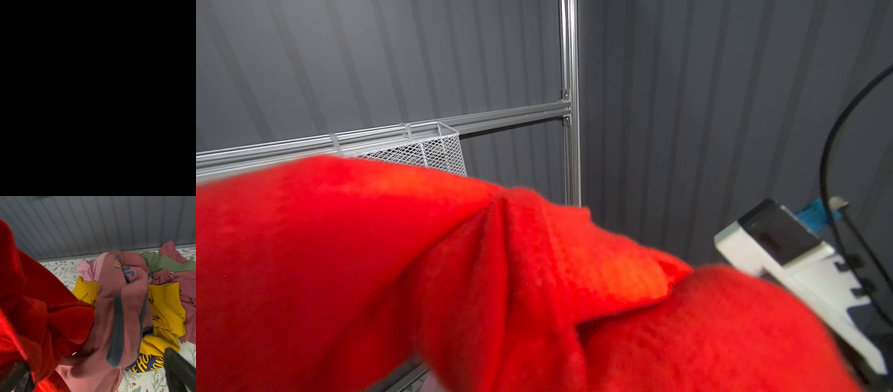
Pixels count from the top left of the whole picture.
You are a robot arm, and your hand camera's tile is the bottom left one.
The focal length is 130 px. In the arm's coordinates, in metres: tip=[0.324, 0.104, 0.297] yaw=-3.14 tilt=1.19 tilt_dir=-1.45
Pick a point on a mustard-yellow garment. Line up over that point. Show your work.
Mustard-yellow garment: at (167, 304)
Where the gripper would land: (134, 382)
Offset right in the image ≈ 0.117 m
Offset up in the image ≈ 0.145 m
Image right, in the arm's axes = (cos(yaw), sin(yaw)) = (cos(-3.14), sin(-3.14)) = (-1.000, -0.002)
Image up, in the arm's axes = (-sin(yaw), cos(yaw)) = (0.002, -1.000)
Move = offset right × image right + offset up × image up = 0.117 × (-1.000, -0.002) + 0.145 × (0.002, -1.000) = (-0.117, -0.145) m
Goal = tip + move = (0.324, 0.104) + (-0.117, -0.145) = (0.207, -0.041) m
Length of the move = √((-0.117)² + (-0.145)²) = 0.186 m
Lined up before the move (within 0.02 m)? 0.186 ≥ 0.02, so no
